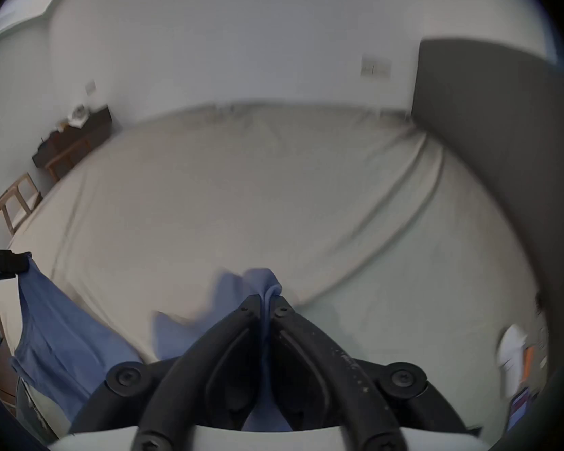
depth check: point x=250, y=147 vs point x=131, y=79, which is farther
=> That would be point x=131, y=79.
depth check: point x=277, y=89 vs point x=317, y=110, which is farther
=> That would be point x=277, y=89.
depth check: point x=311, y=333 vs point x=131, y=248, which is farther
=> That would be point x=131, y=248.
